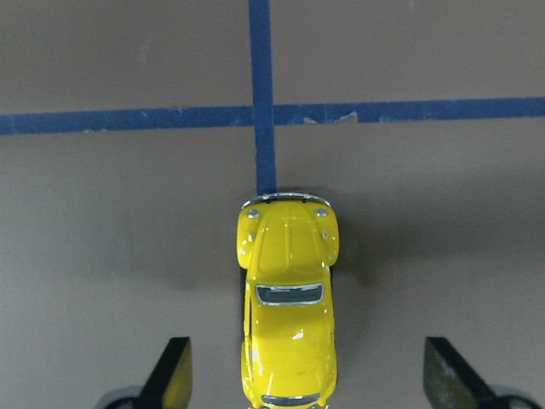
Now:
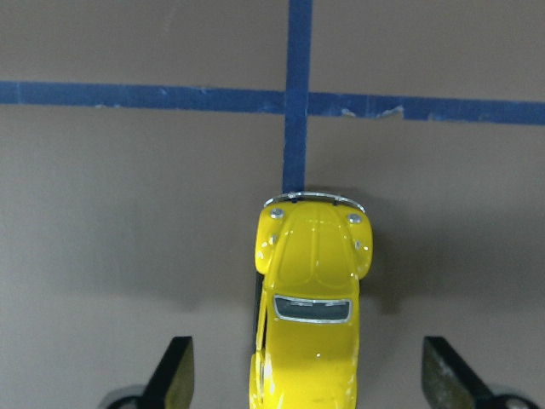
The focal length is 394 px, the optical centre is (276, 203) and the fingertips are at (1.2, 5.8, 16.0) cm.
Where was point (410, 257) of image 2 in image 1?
[374, 240]
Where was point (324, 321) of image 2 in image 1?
[301, 303]
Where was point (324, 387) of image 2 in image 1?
[305, 360]
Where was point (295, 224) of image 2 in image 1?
[270, 222]
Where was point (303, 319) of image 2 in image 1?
[283, 303]
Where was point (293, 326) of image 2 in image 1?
[275, 310]
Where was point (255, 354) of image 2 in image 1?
[243, 338]
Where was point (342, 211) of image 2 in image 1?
[310, 207]
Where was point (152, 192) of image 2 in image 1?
[141, 204]
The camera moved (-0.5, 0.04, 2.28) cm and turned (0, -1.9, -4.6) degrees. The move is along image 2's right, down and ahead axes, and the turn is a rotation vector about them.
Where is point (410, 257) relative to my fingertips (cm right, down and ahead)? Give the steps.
In image 1: (374, 240)
Lens distortion: small
Corrected for the turn = (374, 240) rotated by (0, 1.9, 4.6) degrees = (385, 249)
Parallax in x = 385 - 410 = -25 px
Pixels from centre = 385 - 276 = 109 px
Depth = (focal length × move right - pixels from centre × move ahead) / parallax = (394 × (-0.5) - 109 × 2.28) / (-25) = (-197 - 248.52) / (-25) = -445.52 / (-25) = 17.8 cm
Right of the camera = (x - centre x) × depth / focal length = (410 - 276) × 17.8 / 394 = 6.1 cm
Down from the camera = (y - centre y) × depth / focal length = (257 - 203) × 17.8 / 394 = 2.4 cm
From the fingertips = (right, down, depth) - fingertips = (6.1, 2.4, 17.8) - (1.2, 5.8, 16.0) = (4.9, -3.4, 1.8) cm
Between the fingers? no
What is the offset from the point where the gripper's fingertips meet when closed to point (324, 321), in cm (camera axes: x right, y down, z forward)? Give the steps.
In image 1: (301, 303)
Lens distortion: small
Corrected for the turn = (301, 303) rotated by (0, 1.9, 4.6) degrees = (306, 305)
Parallax in x = 306 - 324 = -18 px
Pixels from centre = 306 - 276 = 30 px
Depth = (focal length × move right - pixels from centre × move ahead) / parallax = (394 × (-0.5) - 30 × 2.28) / (-18) = (-197 - 68.4) / (-18) = -265.4 / (-18) = 14.7 cm
Right of the camera = (x - centre x) × depth / focal length = (324 - 276) × 14.7 / 394 = 1.8 cm
Down from the camera = (y - centre y) × depth / focal length = (321 - 203) × 14.7 / 394 = 4.4 cm
From the fingertips = (right, down, depth) - fingertips = (1.8, 4.4, 14.7) - (1.2, 5.8, 16.0) = (0.6, -1.4, -1.3) cm
Between the fingers? maybe
